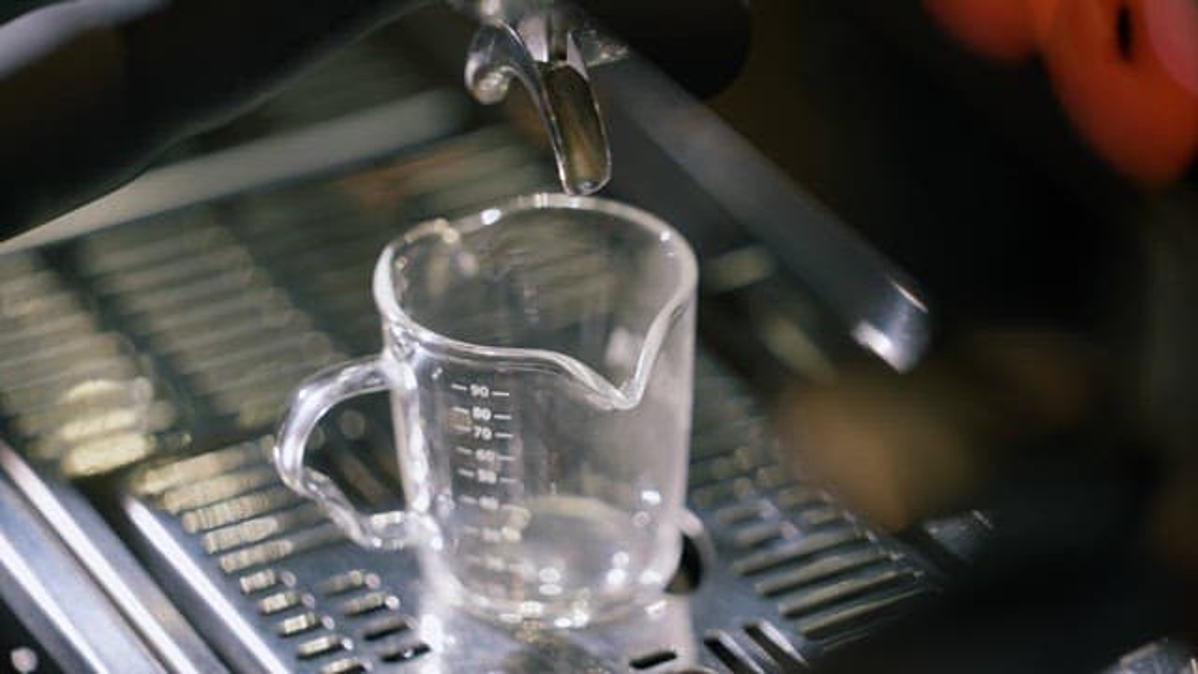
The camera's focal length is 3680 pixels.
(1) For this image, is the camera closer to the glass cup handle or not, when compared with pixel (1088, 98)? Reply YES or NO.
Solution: NO
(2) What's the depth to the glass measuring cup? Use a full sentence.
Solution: Measured from the camera, the glass measuring cup is 26.5 inches away.
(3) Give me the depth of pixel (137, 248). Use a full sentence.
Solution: The z-distance from the camera to pixel (137, 248) is 30.2 inches.
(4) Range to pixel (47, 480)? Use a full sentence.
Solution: The distance between the lens and pixel (47, 480) is 27.5 inches.
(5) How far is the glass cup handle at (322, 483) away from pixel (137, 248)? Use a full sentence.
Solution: The glass cup handle at (322, 483) and pixel (137, 248) sit about 4.2 inches from each other.
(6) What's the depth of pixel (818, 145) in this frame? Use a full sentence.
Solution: Pixel (818, 145) has a depth from the camera of 26.6 inches.
